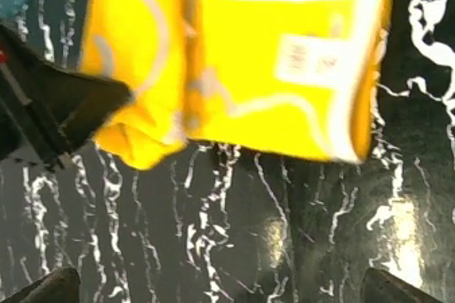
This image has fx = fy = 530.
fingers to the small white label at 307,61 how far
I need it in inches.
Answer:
10 in
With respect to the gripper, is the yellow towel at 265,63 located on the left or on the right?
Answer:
Right
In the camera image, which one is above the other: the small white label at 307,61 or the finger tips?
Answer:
The small white label at 307,61
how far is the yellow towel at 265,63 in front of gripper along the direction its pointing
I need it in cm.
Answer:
23 cm
